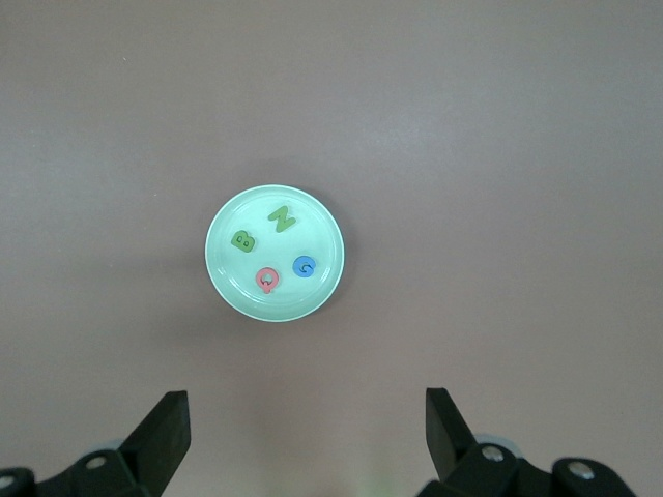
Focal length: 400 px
[request] How close are the fingertips to the mint green plate at 275,253, distance-wise?
A. 6.8 inches
B. 10.8 inches
C. 17.2 inches
[reply] C
